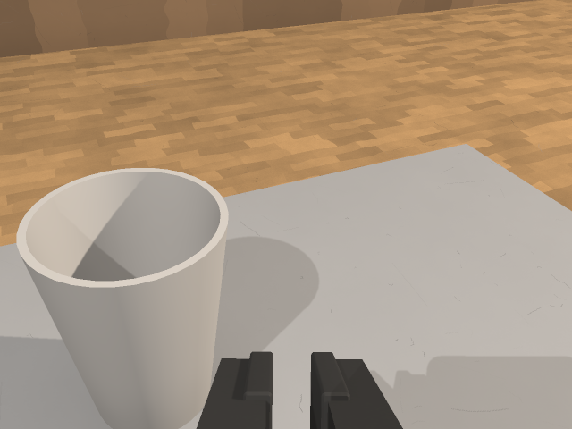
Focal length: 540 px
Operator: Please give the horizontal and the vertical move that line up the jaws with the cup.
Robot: Left by 0.049 m / up by 0.010 m
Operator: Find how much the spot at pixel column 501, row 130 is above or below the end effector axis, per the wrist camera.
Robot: Up by 0.119 m
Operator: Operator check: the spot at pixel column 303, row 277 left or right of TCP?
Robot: Right
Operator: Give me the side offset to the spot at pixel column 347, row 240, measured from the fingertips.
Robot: Right by 0.043 m
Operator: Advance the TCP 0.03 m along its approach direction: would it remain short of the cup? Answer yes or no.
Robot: Yes
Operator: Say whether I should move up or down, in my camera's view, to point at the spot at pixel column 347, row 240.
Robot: Up
